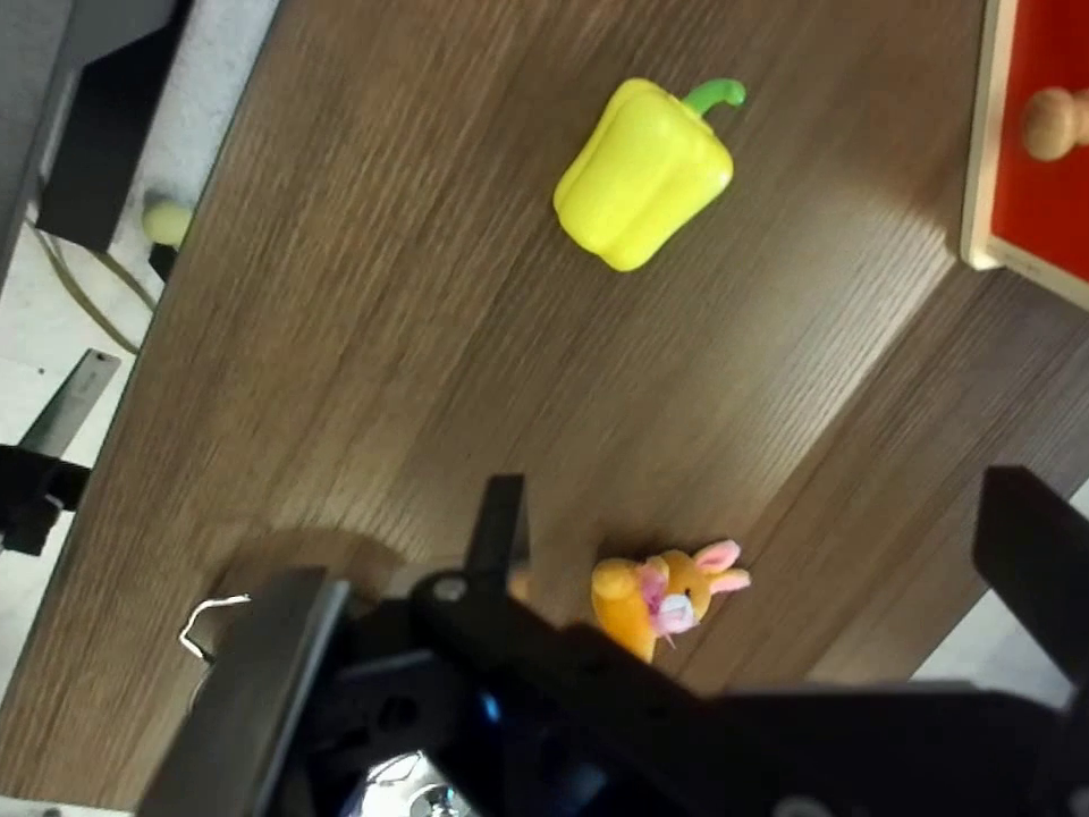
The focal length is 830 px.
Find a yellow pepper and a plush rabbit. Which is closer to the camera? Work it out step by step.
Yellow pepper: at (648, 174), depth: about 27.5 cm
Plush rabbit: at (648, 594), depth: about 37.9 cm
Compare the depths: 27.5 < 37.9
Closer to the camera: yellow pepper
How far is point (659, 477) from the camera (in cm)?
38.4
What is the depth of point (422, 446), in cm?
34.8
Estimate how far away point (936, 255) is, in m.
0.358
